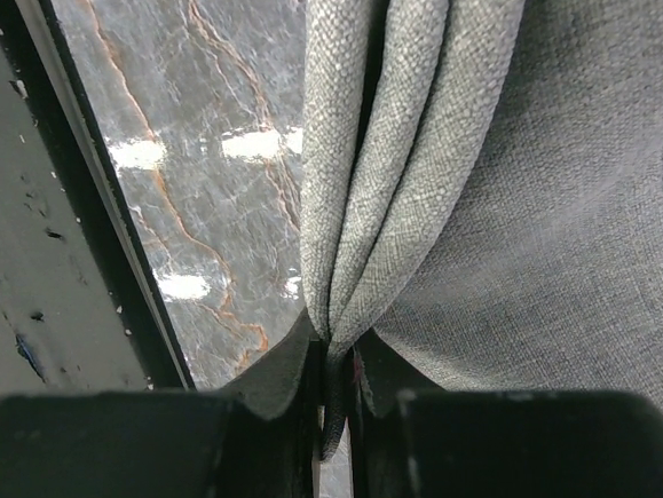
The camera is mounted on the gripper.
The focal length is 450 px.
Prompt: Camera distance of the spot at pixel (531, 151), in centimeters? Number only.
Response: 10.8

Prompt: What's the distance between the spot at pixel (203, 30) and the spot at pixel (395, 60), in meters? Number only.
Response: 0.070

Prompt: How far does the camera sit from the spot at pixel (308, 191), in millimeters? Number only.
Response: 95

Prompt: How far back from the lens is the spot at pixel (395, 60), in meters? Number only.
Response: 0.081

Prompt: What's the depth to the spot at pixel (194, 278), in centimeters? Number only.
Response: 17.1

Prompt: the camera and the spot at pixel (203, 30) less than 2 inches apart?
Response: no

